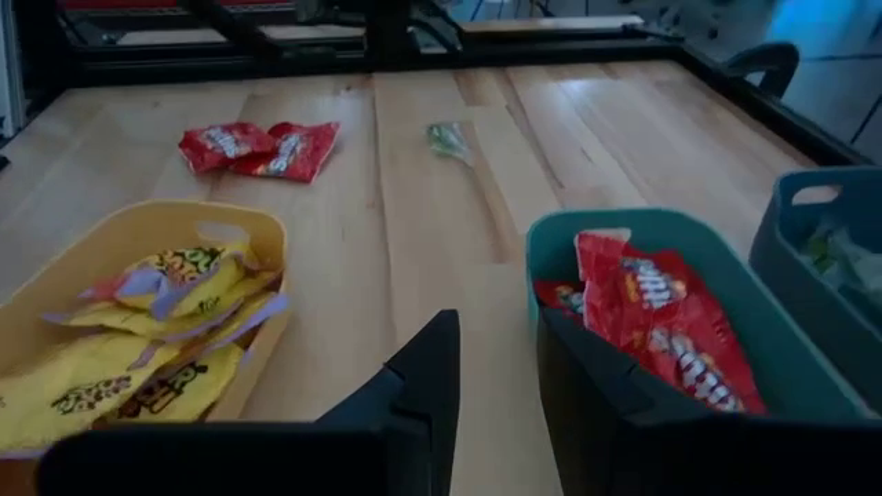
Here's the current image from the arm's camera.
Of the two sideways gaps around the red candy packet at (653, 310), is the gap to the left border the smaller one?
no
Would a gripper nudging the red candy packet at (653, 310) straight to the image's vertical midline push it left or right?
left
